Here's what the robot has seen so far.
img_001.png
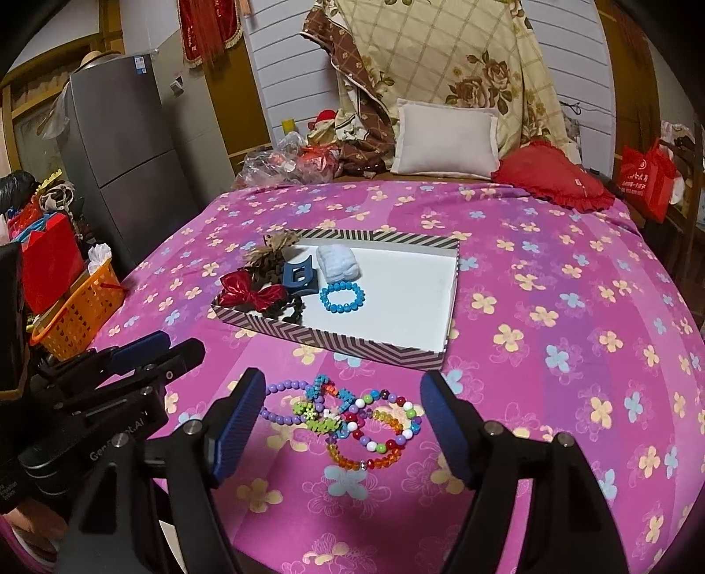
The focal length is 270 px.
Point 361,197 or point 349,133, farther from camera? Point 349,133
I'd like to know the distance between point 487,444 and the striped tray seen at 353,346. 22.5 cm
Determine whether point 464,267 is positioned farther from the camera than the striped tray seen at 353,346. Yes
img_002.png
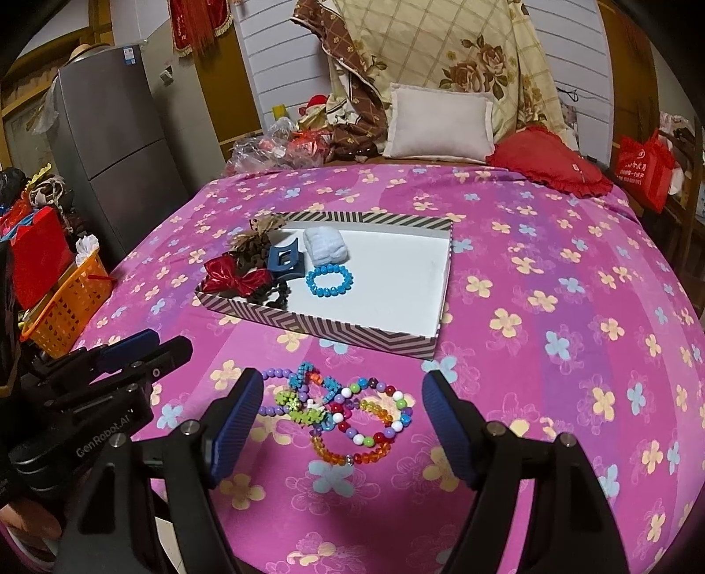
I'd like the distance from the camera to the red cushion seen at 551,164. 49.8 cm
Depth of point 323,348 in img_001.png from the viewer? 32.4 cm
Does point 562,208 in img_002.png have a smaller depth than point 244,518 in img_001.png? No
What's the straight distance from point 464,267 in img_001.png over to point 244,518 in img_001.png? 43.7 cm
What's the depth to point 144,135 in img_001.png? 95.0 cm
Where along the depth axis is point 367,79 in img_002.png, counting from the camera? 76.7 cm
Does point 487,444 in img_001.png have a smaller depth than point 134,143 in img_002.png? Yes
